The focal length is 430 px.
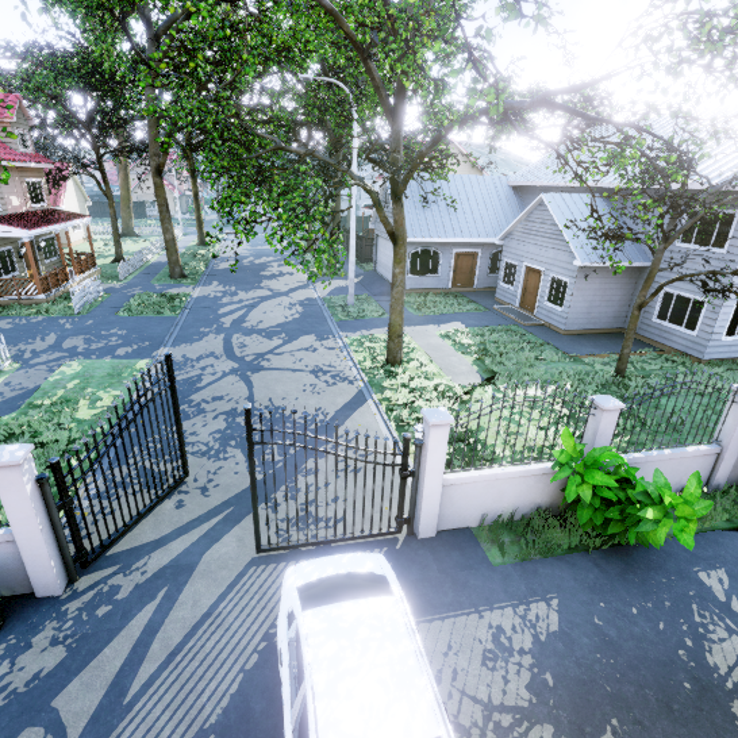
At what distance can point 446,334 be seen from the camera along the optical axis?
18.9 metres

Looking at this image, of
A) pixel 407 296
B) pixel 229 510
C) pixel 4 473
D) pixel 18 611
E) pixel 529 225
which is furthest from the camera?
pixel 407 296

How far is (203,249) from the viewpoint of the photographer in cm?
3905

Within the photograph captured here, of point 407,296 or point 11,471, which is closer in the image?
point 11,471

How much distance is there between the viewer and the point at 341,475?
32.0 feet

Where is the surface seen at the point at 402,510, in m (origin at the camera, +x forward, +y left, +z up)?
(7.88, -0.60, -2.56)

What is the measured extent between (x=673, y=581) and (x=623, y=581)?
87 centimetres

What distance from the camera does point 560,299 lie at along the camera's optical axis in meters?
19.1

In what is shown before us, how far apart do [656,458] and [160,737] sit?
9.43 metres

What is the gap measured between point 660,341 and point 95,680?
20300 mm

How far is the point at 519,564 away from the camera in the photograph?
767 centimetres

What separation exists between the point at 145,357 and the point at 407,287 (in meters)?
14.8

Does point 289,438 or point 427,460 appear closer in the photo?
point 427,460

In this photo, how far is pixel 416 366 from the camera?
1554 cm

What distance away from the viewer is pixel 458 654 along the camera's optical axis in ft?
20.1

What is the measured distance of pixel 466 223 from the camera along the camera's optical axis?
974 inches

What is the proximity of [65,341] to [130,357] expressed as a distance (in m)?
3.31

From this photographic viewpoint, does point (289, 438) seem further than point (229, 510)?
Yes

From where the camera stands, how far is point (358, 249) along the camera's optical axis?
115 ft

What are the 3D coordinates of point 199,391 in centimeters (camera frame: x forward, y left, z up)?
(1324, 525, -68)

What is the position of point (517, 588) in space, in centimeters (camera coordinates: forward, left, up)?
(720, -243, -361)

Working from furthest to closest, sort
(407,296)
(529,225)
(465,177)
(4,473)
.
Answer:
(465,177)
(407,296)
(529,225)
(4,473)

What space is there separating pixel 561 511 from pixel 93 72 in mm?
30503
